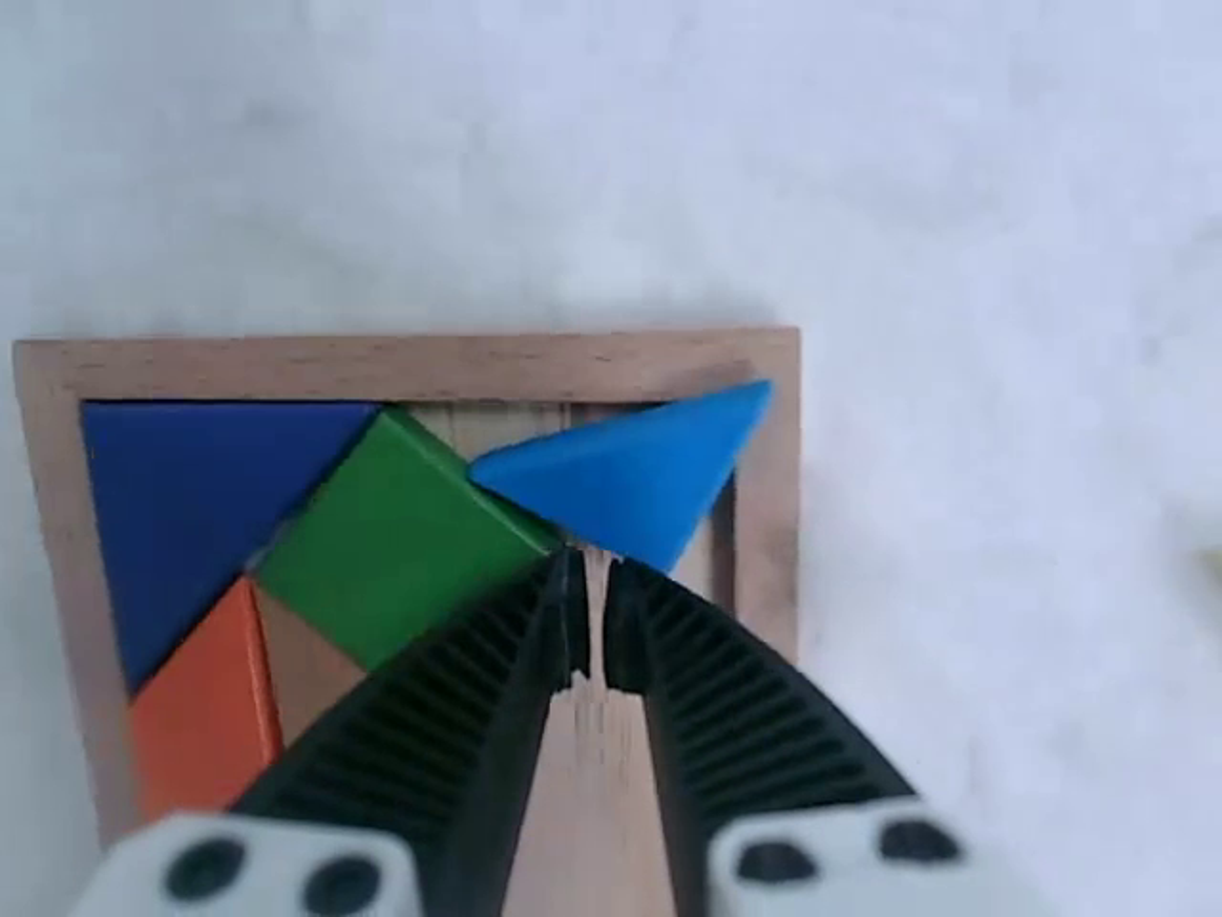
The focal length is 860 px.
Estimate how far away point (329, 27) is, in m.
0.125
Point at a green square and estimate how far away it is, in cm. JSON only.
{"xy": [392, 537], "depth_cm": 13.2}
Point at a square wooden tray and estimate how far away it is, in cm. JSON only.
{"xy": [764, 537], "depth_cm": 13.0}
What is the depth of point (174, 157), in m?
0.131
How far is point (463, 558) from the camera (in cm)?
13.2
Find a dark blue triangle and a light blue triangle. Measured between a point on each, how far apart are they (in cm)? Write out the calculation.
Dark blue triangle: pixel (182, 488), depth ≈ 13.4 cm
Light blue triangle: pixel (621, 476), depth ≈ 12.3 cm
Difference in the image plane ≈ 6.8 cm
Depth difference = 13.4 − 12.3 = 1.1 cm
Distance = √(difference in the image plane² + depth difference²) = √(6.8² + 1.1²) = 6.9 cm
